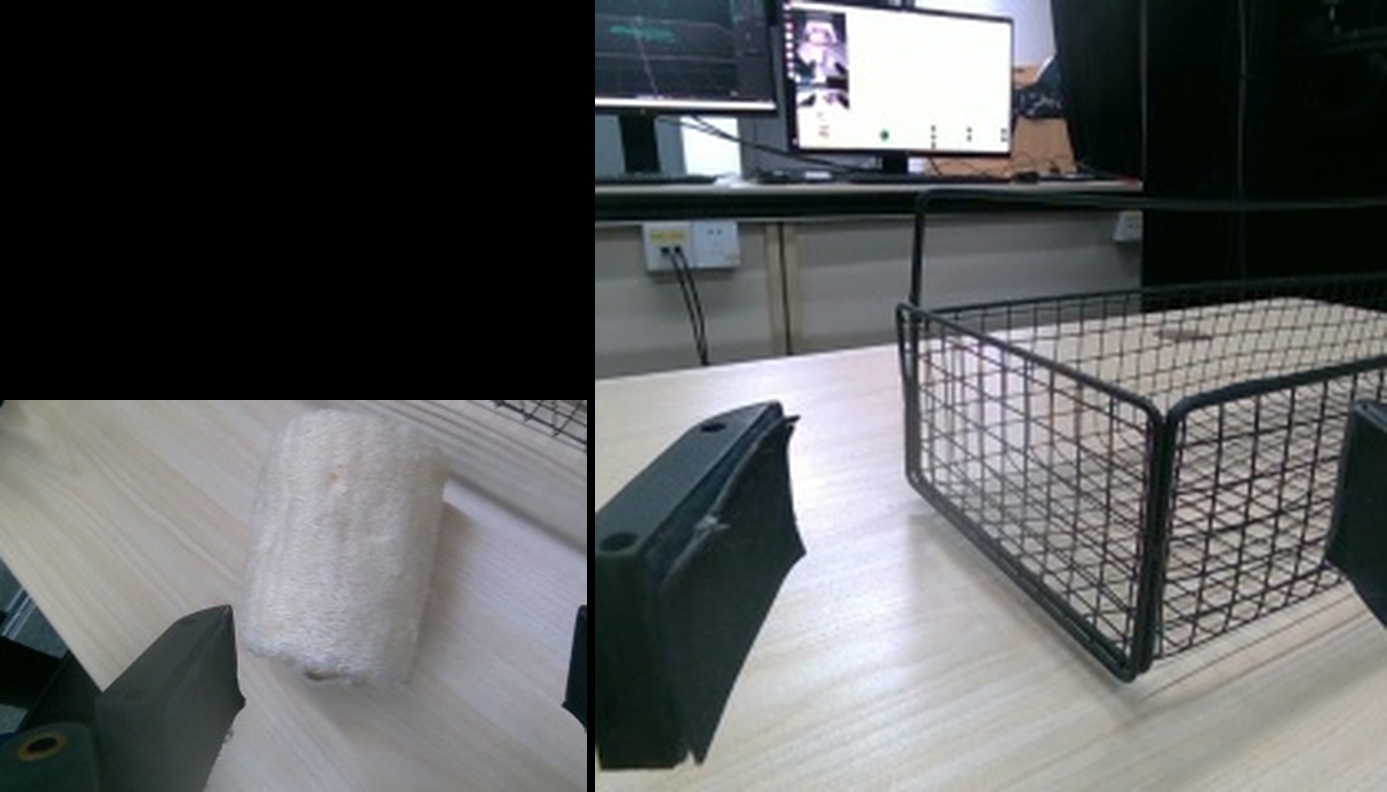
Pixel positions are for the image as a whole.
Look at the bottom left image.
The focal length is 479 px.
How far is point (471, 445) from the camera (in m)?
0.19
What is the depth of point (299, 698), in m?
0.20
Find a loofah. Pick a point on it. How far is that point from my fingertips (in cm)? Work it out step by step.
Where the fingertips would meet: pixel (397, 641), depth ≈ 11.2 cm
Loofah: pixel (347, 546), depth ≈ 14.1 cm
Forward = object depth - fingertip depth = 14.1 - 11.2 = 2.9 cm
Right of the fingertips ≈ -1.2 cm
Down from the fingertips ≈ -2.6 cm
Distance = sqrt(forward^2 + right^2 + down^2) = sqrt(2.9^2 + (-1.2)^2 + (-2.6)^2) = 4.1 cm
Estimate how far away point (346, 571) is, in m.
0.14
